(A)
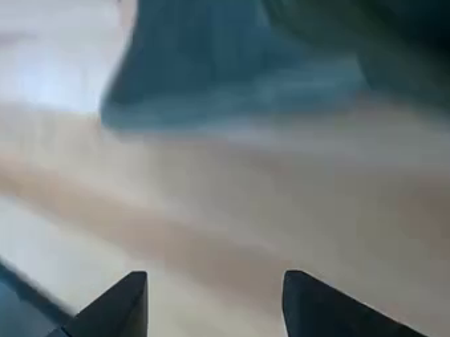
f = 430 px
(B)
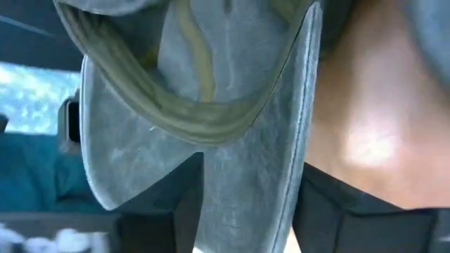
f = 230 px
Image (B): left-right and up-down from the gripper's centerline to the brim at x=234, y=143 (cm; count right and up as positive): -0.6, 1.6
